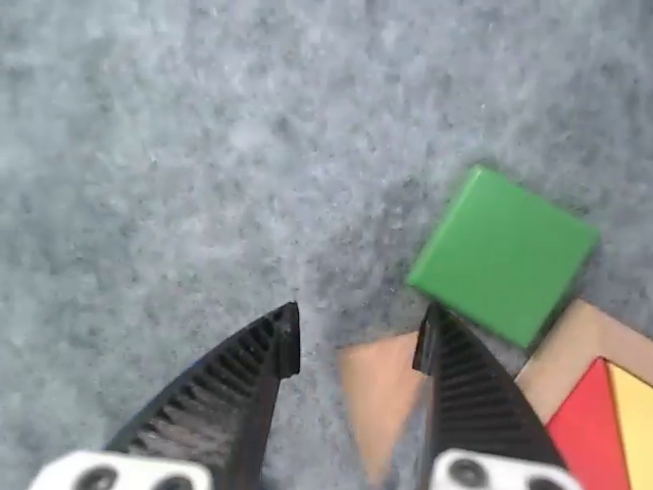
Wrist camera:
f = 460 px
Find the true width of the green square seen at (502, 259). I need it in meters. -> Approximately 0.035 m
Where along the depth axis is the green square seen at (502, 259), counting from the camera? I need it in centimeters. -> Approximately 11.5 cm
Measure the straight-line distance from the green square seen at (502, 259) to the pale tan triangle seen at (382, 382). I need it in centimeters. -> Approximately 5.0 cm
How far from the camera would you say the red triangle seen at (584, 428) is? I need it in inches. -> Approximately 4.8 in
